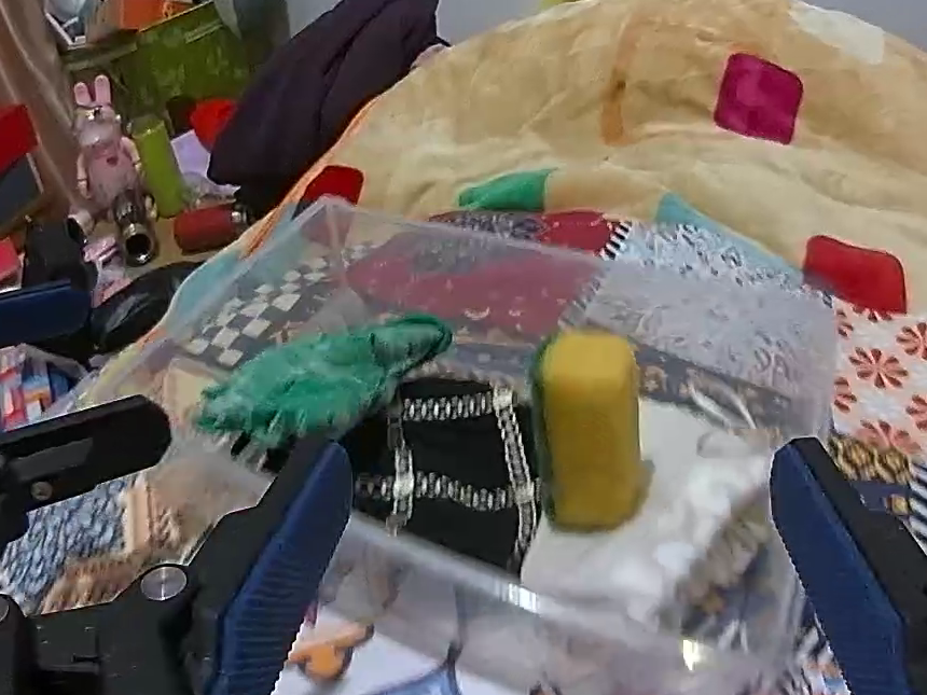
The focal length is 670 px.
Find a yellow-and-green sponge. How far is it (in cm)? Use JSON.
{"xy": [586, 441], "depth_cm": 19.8}
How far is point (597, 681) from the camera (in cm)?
18.6
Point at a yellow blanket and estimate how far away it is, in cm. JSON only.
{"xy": [683, 128], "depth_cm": 63.8}
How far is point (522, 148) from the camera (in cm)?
67.6
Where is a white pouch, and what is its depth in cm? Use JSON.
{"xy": [663, 537], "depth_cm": 19.7}
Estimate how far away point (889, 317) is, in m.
0.45
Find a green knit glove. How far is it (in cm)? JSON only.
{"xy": [318, 385], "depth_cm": 23.9}
